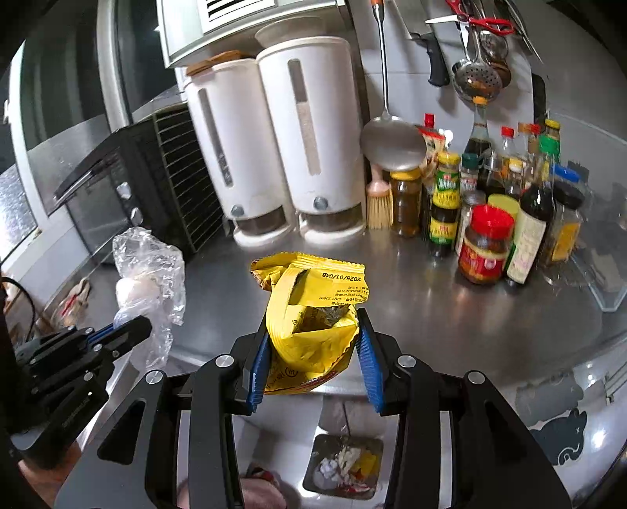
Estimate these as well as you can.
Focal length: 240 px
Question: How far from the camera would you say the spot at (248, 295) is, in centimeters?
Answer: roughly 40 centimeters

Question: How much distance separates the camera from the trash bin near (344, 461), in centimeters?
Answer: roughly 18 centimeters

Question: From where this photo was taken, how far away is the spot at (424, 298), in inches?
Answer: roughly 13 inches

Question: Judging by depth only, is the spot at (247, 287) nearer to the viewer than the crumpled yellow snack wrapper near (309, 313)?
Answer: no

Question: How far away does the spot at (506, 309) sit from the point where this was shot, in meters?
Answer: roughly 0.27 meters

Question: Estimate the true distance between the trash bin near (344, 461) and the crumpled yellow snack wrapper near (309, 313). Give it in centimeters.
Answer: roughly 20 centimeters

